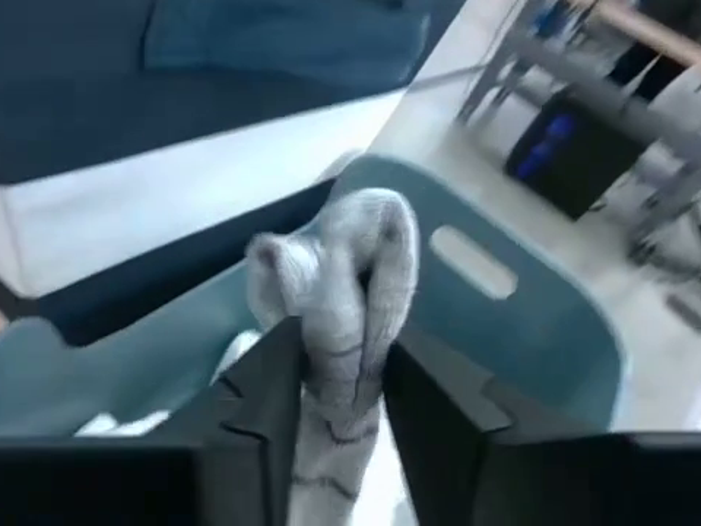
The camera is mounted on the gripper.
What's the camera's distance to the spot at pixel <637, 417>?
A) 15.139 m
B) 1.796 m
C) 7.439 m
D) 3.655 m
B) 1.796 m

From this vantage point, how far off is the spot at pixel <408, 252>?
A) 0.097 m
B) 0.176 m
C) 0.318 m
A) 0.097 m

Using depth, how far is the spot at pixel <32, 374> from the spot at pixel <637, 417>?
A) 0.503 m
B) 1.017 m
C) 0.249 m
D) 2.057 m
D) 2.057 m

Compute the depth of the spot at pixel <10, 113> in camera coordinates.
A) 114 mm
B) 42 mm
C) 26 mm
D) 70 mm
A) 114 mm

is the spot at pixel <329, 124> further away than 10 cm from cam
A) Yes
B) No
A) Yes

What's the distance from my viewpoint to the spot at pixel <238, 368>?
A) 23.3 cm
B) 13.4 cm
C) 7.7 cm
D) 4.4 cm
C) 7.7 cm

